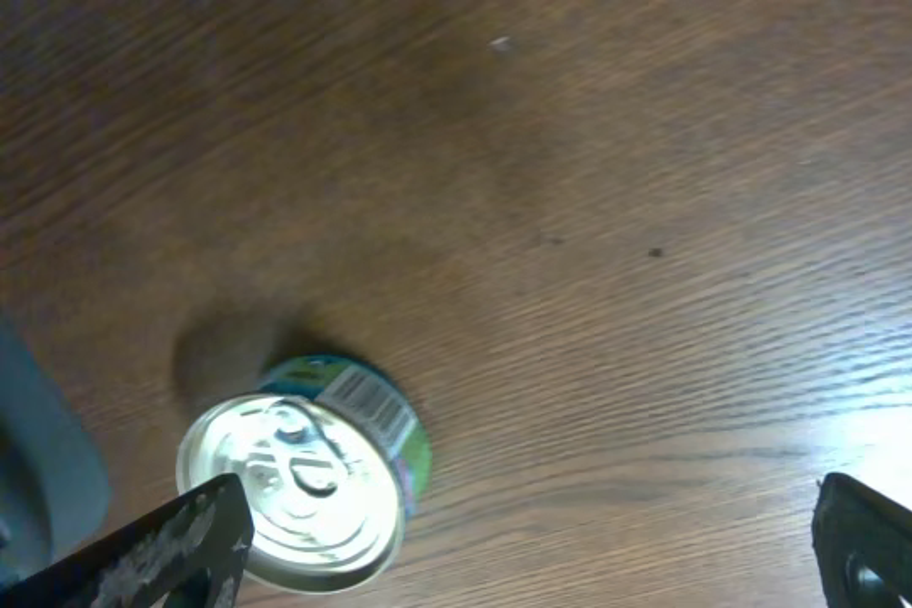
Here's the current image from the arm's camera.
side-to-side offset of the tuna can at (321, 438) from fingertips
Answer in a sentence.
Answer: The sideways correction needed to align the end effector with the tuna can at (321, 438) is 0.066 m left.
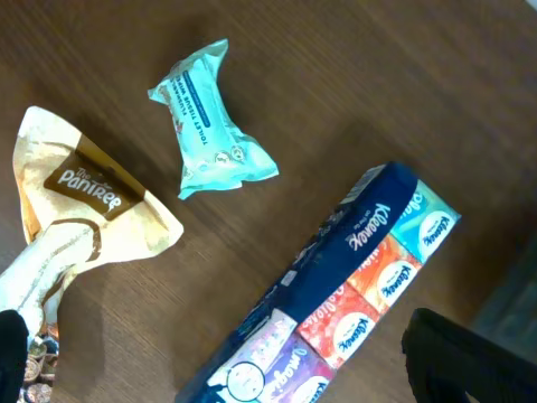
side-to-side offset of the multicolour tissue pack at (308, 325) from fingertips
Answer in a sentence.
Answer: The sideways correction needed to align the end effector with the multicolour tissue pack at (308, 325) is 0.058 m right.
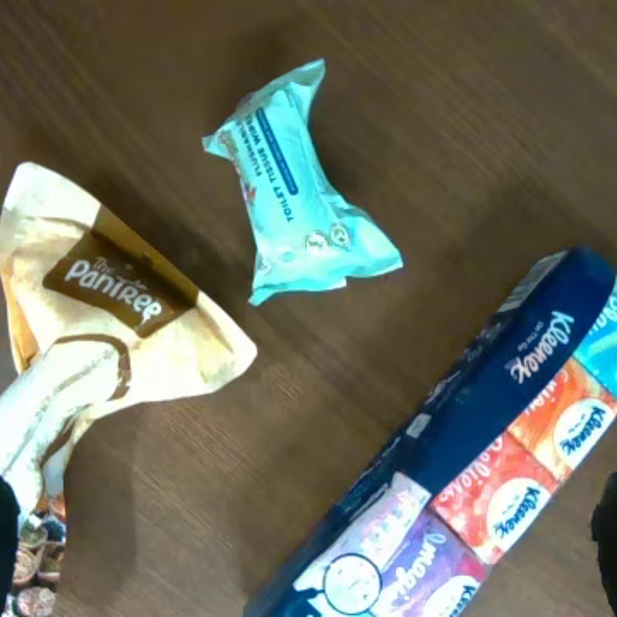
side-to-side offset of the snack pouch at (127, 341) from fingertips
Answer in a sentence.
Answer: The sideways correction needed to align the end effector with the snack pouch at (127, 341) is 0.097 m left.
